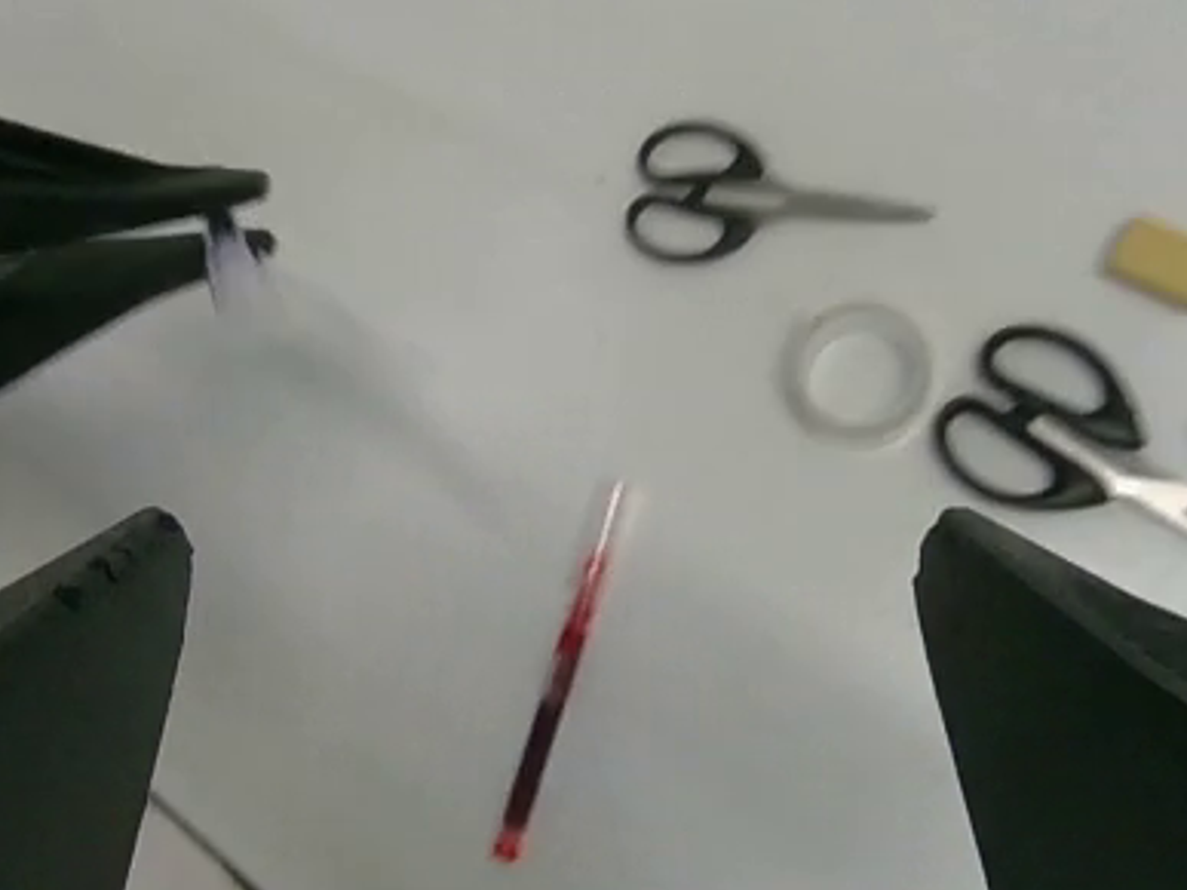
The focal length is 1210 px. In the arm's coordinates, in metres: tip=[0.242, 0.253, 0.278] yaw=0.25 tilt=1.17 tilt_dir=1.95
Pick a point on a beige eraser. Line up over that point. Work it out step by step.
Beige eraser: at (1154, 256)
Spot straight below the gripper: (821, 662)
Error right in the image ~ 0.124 m
Error up in the image ~ 0.129 m
Image right, in the arm's axes = (cos(yaw), sin(yaw)) = (cos(0.25), sin(0.25)) = (0.969, 0.247)
Image up, in the arm's axes = (-sin(yaw), cos(yaw)) = (-0.247, 0.969)
Move = error right * image right + error up * image up = 0.124 * (0.969, 0.247) + 0.129 * (-0.247, 0.969) = (0.088, 0.156) m
Target = tip + move = (0.242, 0.253) + (0.088, 0.156) = (0.330, 0.409) m
Length of the move = sqrt(0.088**2 + 0.156**2) = 0.179 m
Lined up before the move (within 0.02 m)? 0.179 >= 0.02, so no
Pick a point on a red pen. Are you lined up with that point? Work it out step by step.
Red pen: at (507, 848)
Spot straight below the gripper: (821, 662)
Error right in the image ~ -0.113 m
Error up in the image ~ -0.062 m
Image right, in the arm's axes = (cos(yaw), sin(yaw)) = (cos(0.25), sin(0.25)) = (0.969, 0.247)
Image up, in the arm's axes = (-sin(yaw), cos(yaw)) = (-0.247, 0.969)
Move = error right * image right + error up * image up = -0.113 * (0.969, 0.247) + (-0.062) * (-0.247, 0.969) = (-0.094, -0.088) m
Target = tip + move = (0.242, 0.253) + (-0.094, -0.088) = (0.148, 0.165) m
Length of the move = sqrt((-0.094)**2 + (-0.088)**2) = 0.129 m
Lined up (within 0.02 m)? 0.129 >= 0.02, so no
